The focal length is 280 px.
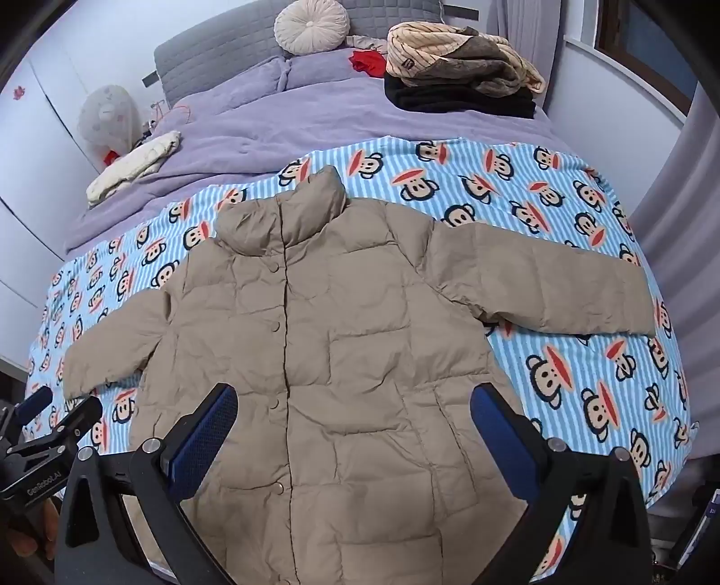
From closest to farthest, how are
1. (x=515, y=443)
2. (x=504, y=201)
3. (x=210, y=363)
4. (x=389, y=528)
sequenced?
(x=515, y=443)
(x=389, y=528)
(x=210, y=363)
(x=504, y=201)

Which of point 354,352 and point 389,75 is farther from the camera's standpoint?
point 389,75

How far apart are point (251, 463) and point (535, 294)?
410 millimetres

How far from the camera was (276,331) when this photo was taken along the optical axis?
1.154ft

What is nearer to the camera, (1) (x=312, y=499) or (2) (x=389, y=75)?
(1) (x=312, y=499)

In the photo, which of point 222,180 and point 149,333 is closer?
point 149,333

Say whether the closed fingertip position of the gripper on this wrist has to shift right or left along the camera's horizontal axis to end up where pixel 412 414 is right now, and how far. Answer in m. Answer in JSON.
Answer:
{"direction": "right", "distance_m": 0.063}

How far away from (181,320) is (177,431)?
37.8 cm

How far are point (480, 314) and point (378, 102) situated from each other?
660mm

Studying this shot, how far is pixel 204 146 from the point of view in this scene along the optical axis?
2.185ft

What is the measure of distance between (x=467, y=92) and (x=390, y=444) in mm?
807

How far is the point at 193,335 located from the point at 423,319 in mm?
328

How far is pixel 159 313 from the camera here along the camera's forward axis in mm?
384

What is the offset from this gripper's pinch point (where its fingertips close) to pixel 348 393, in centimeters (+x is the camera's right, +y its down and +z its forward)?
(-0.6, 5.9, 16.6)

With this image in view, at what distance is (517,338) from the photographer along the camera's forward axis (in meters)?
0.323

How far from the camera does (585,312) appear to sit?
0.296 m

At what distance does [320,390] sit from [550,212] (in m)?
0.498

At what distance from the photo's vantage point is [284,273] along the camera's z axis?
396mm

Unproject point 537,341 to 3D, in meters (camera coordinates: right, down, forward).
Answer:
(0.252, 0.047, 0.314)

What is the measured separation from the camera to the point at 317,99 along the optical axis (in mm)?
683

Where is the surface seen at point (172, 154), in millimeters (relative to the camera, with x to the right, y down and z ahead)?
(-626, -528, 697)

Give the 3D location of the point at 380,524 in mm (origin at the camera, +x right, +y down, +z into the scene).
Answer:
(27, 216, 210)

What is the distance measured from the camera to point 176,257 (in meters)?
0.481

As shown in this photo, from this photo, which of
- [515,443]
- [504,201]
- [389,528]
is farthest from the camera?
[504,201]

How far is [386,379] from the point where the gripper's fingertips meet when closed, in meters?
0.181

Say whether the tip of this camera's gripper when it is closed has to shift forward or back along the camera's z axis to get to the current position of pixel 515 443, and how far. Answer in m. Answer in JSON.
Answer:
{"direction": "back", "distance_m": 0.060}

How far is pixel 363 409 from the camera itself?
0.283 m
